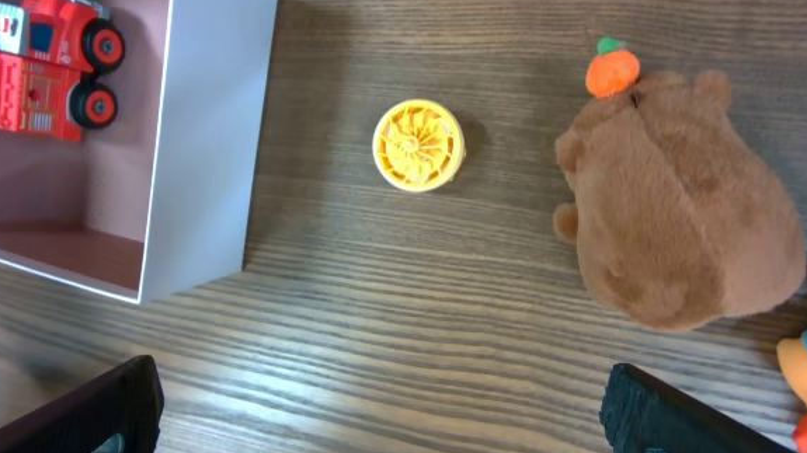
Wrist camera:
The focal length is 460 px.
Suppose the brown plush toy and the red toy truck were shifted, keeping their distances from the camera, so it looked straight through both. Which would be in front, the red toy truck or the brown plush toy?
the brown plush toy
If a horizontal line sweeps down the photo from its top edge, which would it touch first, the brown plush toy or the red toy truck?
the red toy truck
Which half of the picture (right or left) would you mask so that the brown plush toy disappears?
right
Which would survive longer if the image were gradually cropped from the left: the brown plush toy or the red toy truck?
the brown plush toy
Taking image rows numbered from the bottom, is the row of the brown plush toy minus the row of the red toy truck positive or negative?
negative
Compared with the brown plush toy, does the red toy truck need the focus ring turned more toward infinity?
yes
